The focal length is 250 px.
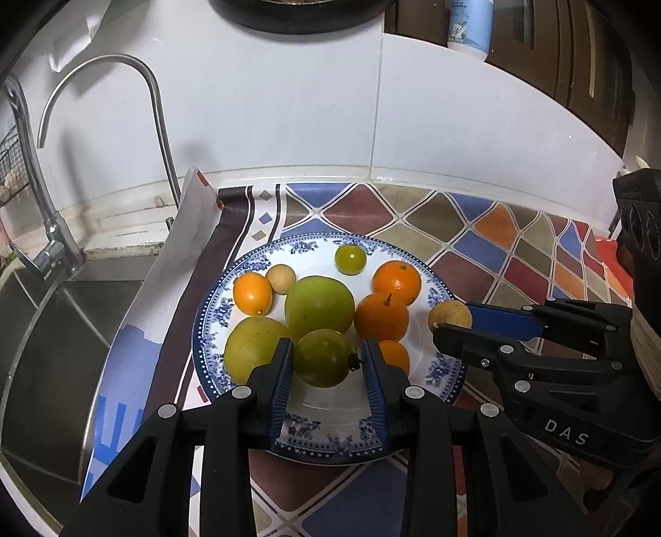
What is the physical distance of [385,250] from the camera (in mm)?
254

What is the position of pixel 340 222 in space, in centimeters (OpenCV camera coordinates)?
(1.6, -7.4, 31.1)

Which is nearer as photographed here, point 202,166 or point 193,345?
point 193,345

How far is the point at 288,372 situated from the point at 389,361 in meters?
0.070

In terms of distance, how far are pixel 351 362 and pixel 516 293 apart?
0.773 feet

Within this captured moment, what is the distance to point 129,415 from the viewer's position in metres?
0.137

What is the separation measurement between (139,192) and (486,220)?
52.4 centimetres

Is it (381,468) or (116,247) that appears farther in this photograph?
(116,247)

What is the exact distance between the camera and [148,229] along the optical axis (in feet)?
1.007

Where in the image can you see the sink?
(62, 330)

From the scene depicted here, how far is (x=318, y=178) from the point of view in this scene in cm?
30.4

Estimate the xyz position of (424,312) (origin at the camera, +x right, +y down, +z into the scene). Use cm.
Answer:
(8.2, 2.6, 20.3)

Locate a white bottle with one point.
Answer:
(471, 27)

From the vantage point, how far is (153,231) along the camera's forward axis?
30.4 centimetres

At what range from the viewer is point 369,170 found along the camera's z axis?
308mm

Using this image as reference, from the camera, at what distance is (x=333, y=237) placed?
26.6 centimetres

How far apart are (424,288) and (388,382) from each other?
0.503 feet

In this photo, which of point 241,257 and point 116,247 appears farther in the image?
point 116,247

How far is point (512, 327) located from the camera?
4.95 inches
